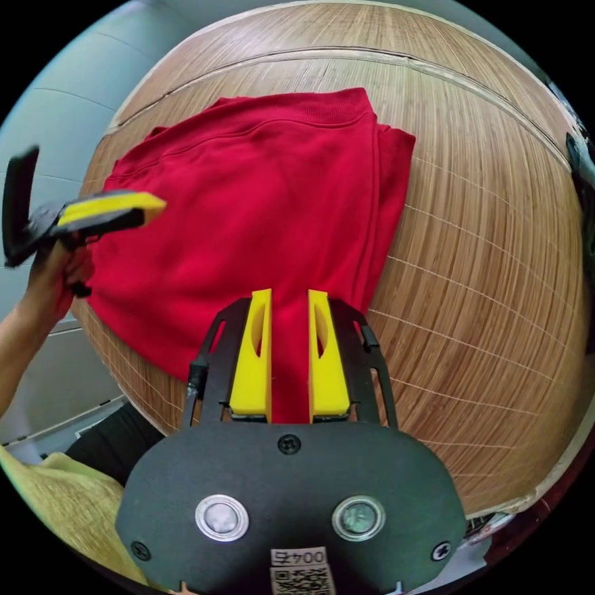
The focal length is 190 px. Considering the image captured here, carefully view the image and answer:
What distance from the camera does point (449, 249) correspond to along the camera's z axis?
13.4 cm

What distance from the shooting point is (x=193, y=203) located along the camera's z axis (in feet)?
0.578

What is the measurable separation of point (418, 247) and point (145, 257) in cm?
31.6

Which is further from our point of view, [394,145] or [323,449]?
[394,145]

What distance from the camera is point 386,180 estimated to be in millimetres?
122

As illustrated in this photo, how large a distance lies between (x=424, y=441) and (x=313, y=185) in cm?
29.5

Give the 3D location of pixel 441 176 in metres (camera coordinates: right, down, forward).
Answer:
(0.140, -0.118, 0.125)

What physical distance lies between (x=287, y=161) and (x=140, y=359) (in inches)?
14.62

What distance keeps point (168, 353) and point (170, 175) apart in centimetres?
23.5

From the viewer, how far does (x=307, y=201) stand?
0.147 m

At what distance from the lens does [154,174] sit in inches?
7.81

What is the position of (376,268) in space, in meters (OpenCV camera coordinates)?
(0.063, -0.023, 0.139)

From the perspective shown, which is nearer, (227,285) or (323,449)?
(323,449)

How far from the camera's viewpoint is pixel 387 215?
13.0 centimetres

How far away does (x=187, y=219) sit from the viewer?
0.178 meters

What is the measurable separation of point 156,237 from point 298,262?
18.9 cm

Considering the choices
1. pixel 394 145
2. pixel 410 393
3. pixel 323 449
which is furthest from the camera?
pixel 410 393

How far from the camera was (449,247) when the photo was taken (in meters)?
0.134

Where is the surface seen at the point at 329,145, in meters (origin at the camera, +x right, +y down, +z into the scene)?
(0.030, -0.139, 0.137)

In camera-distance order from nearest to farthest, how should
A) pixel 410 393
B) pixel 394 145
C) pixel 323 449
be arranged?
pixel 323 449 → pixel 394 145 → pixel 410 393

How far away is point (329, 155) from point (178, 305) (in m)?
0.210

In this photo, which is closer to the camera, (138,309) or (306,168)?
(306,168)

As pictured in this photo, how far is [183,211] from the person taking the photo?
0.589ft
